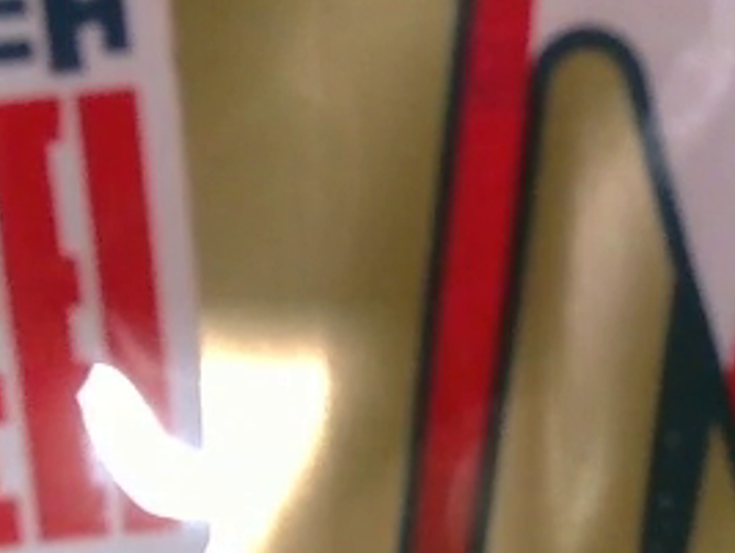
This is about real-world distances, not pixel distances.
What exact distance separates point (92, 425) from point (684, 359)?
3.0cm

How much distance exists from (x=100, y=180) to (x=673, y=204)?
0.093ft

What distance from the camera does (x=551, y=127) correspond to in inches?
2.12

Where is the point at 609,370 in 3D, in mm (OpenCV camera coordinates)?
(12, 5, 55)

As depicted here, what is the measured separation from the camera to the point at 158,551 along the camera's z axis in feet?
0.175

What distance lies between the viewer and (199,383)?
5.3 centimetres

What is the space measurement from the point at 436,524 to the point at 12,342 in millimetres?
23

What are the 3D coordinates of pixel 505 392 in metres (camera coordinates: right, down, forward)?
(0.007, 0.006, 0.054)

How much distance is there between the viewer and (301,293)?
0.174 ft

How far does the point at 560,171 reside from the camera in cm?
5.4

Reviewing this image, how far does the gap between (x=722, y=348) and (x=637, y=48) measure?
0.053 feet

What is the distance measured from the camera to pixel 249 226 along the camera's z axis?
0.174 feet

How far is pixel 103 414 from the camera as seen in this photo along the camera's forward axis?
5.3 centimetres

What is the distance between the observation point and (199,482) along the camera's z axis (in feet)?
0.175

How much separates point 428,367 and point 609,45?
0.061 feet

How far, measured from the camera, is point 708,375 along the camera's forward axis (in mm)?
55

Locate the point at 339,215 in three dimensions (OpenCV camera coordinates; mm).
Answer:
(-1, -3, 53)
